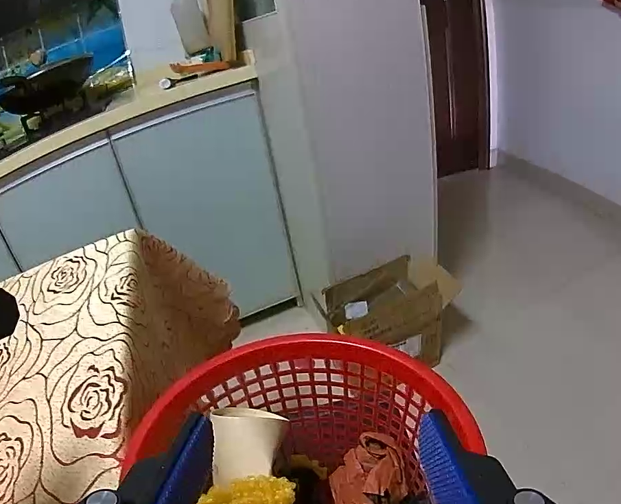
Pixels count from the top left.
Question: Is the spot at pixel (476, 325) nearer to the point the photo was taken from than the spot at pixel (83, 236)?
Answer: No.

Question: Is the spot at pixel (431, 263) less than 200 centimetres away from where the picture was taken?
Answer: Yes.

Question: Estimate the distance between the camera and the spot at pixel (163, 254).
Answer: Somewhere near 52.4 centimetres.

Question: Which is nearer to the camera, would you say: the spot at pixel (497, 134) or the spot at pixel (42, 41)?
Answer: The spot at pixel (42, 41), I think.

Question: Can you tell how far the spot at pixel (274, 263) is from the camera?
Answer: That's 126.8 centimetres.

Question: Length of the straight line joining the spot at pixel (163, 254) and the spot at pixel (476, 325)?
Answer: Somewhere around 97.9 centimetres.

